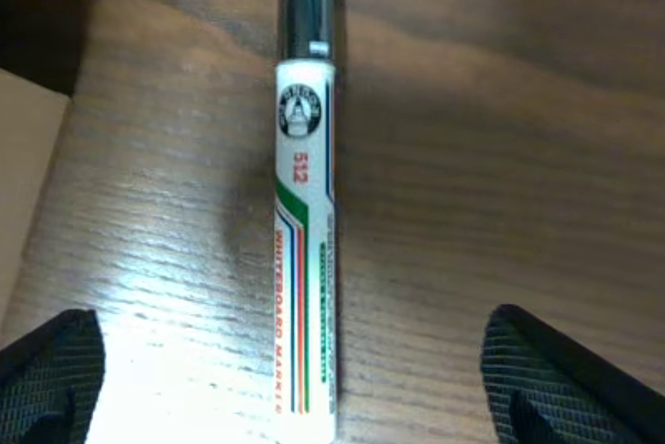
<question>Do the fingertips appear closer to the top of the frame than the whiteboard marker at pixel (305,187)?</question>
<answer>No.</answer>
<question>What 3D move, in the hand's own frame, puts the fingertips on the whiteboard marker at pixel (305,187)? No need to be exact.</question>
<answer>4 mm to the right; 9 mm up; 43 mm forward.</answer>
